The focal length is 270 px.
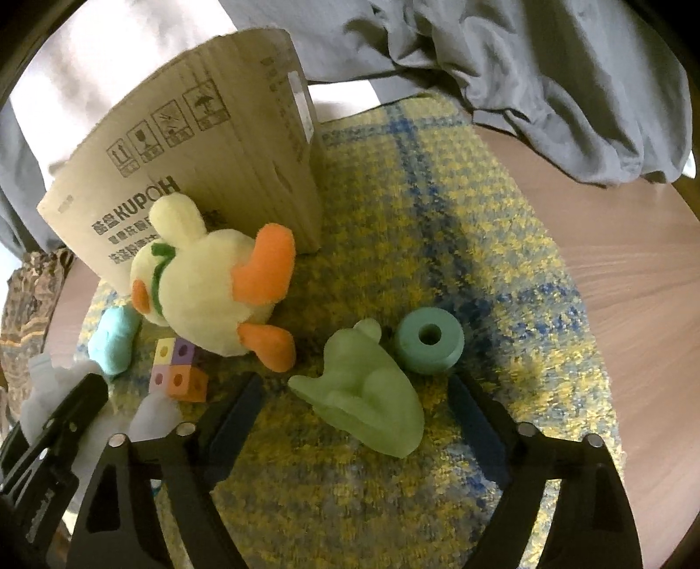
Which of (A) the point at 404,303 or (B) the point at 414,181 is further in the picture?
(B) the point at 414,181

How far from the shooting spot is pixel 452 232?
0.173 metres

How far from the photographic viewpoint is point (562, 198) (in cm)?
18.2

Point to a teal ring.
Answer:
[429,346]

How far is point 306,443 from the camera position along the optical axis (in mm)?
121

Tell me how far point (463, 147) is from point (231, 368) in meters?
0.287

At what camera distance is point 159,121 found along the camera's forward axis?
0.273ft

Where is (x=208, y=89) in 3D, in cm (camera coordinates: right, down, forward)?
(-6.3, -9.2, 7.7)

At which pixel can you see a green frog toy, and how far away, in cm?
(368, 390), 9.8 cm

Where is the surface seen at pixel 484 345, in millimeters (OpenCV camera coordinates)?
(68, 23, 129)

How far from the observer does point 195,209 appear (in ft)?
0.394

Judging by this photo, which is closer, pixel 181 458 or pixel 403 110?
pixel 181 458

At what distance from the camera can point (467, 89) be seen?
0.259 meters

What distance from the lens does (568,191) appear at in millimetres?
186

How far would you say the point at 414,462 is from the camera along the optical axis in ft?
0.351

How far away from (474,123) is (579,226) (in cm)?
20.2

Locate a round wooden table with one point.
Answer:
(635, 272)

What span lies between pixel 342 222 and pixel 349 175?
0.214 feet

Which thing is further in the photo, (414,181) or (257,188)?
(414,181)

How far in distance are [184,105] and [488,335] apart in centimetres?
19.0
